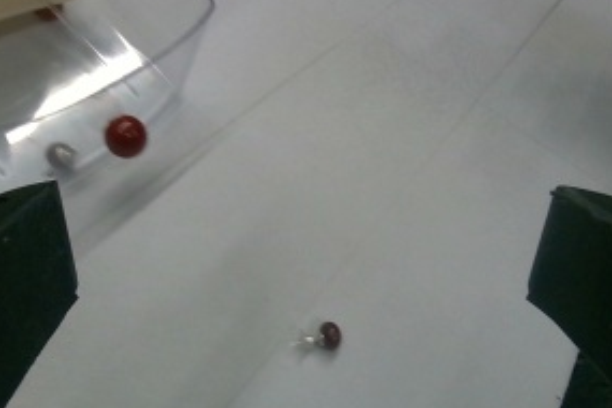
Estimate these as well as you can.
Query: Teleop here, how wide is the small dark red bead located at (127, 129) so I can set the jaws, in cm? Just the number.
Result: 1.6
